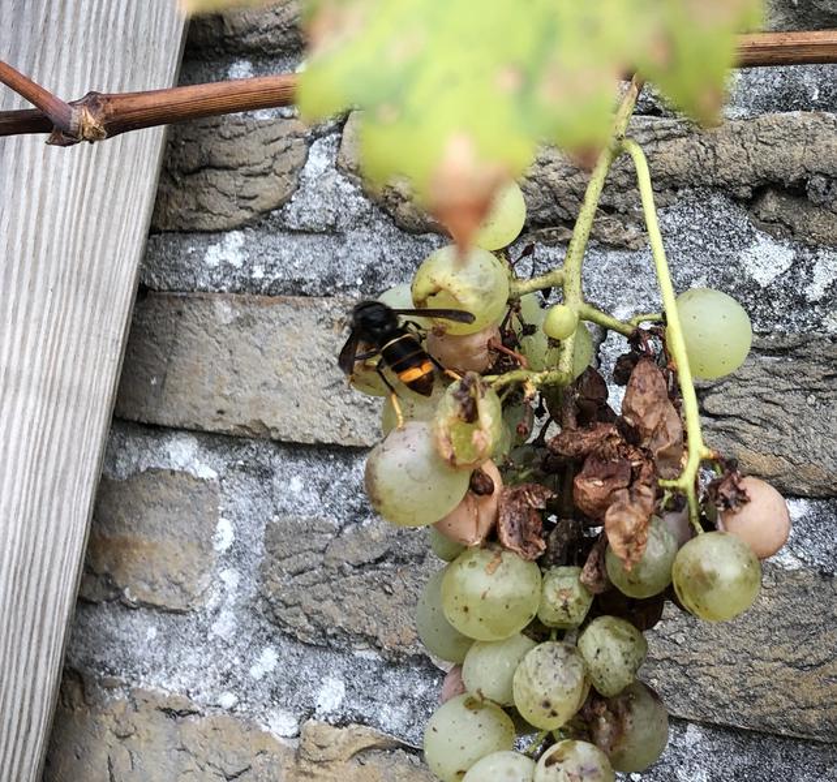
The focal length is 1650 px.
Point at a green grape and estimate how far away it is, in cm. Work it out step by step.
Pixel: (412, 478)
Edges: (385, 439), (441, 518)
Span in pixels = √((441 − 385)² + (518 − 439)²) = 97 px
Real span ≈ 1.8 cm
Depth = focal length × real span ÷ span in pixels = 1650 × 1.8 ÷ 97 = 30.6 cm
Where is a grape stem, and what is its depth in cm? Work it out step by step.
Pixel: (672, 338)
Edges: (629, 138), (699, 529)
Span in pixels = √((699 − 629)² + (529 − 138)²) = 397 px
Real span ≈ 7.5 cm
Depth = focal length × real span ÷ span in pixels = 1650 × 7.5 ÷ 397 = 31.2 cm
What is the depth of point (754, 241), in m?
0.46
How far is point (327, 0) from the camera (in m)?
0.23
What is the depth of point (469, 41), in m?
0.21
